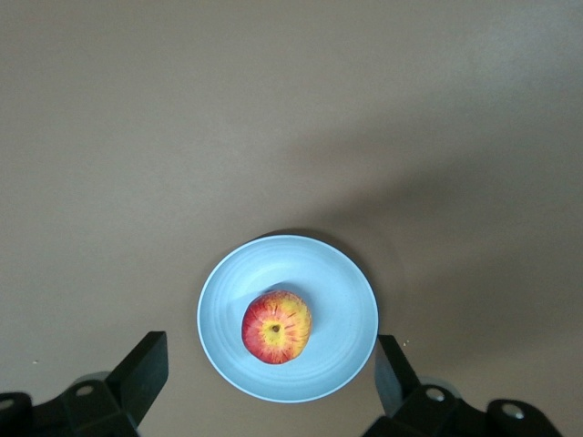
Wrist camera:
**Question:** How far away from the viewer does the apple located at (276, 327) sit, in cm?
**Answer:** Its depth is about 35.2 cm.

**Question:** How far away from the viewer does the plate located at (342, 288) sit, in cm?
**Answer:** Its depth is about 39.5 cm.

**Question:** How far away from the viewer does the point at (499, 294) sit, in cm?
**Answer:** Its depth is about 40.0 cm.

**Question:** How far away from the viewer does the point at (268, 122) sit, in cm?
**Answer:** Its depth is about 37.3 cm.

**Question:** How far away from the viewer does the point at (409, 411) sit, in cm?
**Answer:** Its depth is about 9.8 cm.

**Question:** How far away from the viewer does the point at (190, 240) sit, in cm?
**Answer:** Its depth is about 40.1 cm.

